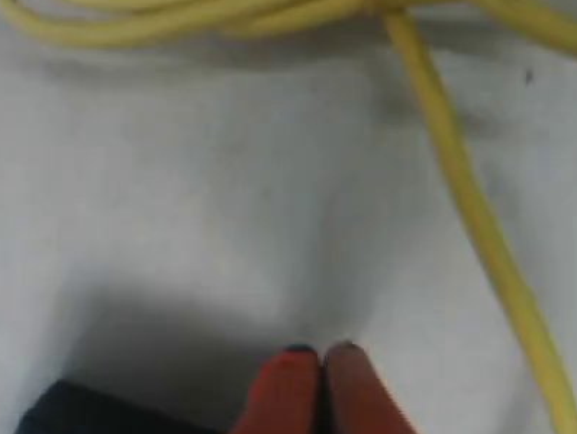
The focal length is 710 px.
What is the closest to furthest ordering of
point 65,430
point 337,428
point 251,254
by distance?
point 337,428 < point 65,430 < point 251,254

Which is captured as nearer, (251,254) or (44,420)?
(44,420)

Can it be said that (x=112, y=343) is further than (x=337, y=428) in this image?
Yes

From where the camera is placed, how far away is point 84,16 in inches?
5.27

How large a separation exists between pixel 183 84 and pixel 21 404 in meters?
0.07

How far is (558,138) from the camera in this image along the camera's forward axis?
14.2 centimetres

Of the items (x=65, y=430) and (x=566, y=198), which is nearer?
(x=65, y=430)

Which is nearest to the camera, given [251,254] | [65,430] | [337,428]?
[337,428]

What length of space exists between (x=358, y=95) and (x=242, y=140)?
24mm

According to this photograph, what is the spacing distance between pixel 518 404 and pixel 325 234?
0.05 metres

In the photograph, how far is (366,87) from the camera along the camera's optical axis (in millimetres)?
139

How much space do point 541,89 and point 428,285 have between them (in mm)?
45

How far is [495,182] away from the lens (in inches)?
5.55

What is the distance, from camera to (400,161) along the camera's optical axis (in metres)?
0.14

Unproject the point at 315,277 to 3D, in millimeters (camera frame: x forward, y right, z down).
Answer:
(138, 5, 12)

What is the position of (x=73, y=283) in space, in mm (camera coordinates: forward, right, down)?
(135, -40, 12)

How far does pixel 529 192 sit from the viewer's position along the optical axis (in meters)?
0.14

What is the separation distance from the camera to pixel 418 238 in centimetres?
14.0

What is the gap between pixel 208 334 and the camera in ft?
0.45

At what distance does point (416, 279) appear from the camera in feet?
0.46

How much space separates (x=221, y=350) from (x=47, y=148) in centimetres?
5.0

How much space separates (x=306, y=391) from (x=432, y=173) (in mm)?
59

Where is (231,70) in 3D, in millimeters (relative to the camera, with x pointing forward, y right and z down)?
(137, -11, -28)
